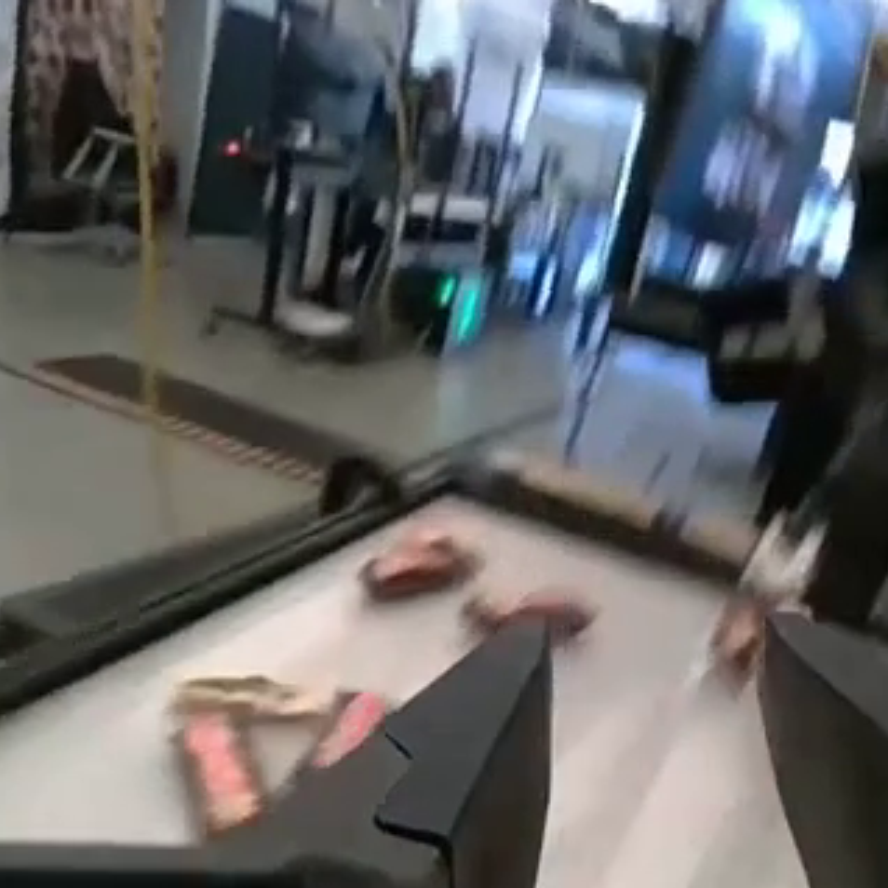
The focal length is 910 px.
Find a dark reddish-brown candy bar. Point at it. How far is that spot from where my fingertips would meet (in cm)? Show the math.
Where the fingertips would meet: at (655, 671), depth ≈ 11.0 cm
Dark reddish-brown candy bar: at (559, 601), depth ≈ 62.9 cm
Forward = object depth - fingertip depth = 62.9 - 11.0 = 51.9 cm
Right of the fingertips ≈ -1.8 cm
Down from the fingertips ≈ 4.2 cm
Distance = √(forward² + right² + down²) = √(51.9² + (-1.8)² + 4.2²) = 52.1 cm
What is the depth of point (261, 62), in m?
4.66
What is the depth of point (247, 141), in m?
4.77
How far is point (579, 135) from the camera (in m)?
4.87
